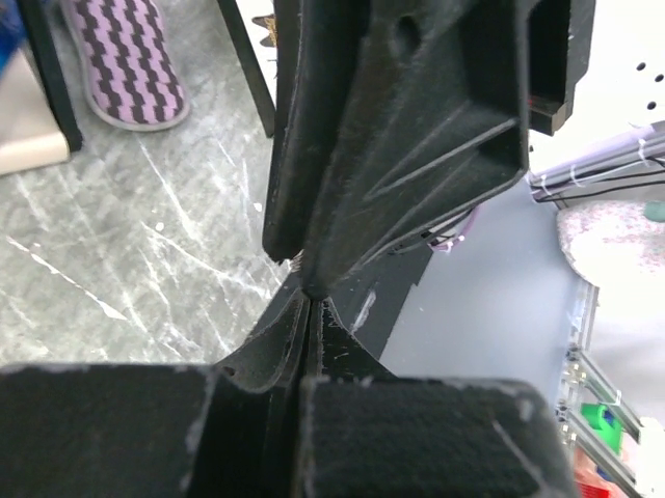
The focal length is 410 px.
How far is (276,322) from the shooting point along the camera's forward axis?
0.109 meters

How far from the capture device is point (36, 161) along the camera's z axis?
0.325m

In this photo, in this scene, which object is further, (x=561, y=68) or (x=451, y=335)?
(x=451, y=335)

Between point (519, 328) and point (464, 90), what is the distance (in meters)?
0.661

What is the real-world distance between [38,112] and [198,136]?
14.0 centimetres

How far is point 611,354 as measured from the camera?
119.8 centimetres

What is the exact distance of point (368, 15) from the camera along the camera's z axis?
0.283ft

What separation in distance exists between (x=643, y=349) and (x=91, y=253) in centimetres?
136.3

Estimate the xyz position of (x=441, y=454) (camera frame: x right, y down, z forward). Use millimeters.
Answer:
(8, 15, 30)

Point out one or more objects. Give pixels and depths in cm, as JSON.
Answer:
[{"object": "key", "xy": [309, 280], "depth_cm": 12.1}]

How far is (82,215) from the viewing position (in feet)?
1.141

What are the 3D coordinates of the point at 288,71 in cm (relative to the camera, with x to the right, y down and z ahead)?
(-1.2, -5.2, 11.6)

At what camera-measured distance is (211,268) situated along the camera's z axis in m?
0.404

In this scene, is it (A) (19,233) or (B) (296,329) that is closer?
(B) (296,329)

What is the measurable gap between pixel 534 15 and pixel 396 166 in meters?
0.054

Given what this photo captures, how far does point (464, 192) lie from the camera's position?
0.416 ft

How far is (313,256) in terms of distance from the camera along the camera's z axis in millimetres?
116

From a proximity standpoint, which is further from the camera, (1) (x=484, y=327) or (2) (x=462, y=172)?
(1) (x=484, y=327)
